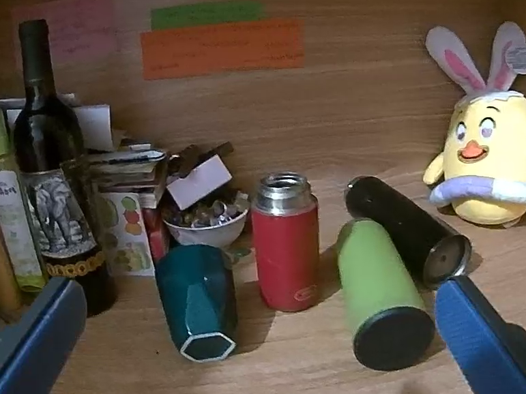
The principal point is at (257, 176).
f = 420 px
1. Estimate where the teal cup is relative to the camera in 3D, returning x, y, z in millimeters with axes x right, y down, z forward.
(-57, 101, 342)
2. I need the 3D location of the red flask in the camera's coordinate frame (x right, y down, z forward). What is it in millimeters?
(22, 40, 363)
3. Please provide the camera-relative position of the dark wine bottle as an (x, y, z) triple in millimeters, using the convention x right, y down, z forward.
(-190, -9, 344)
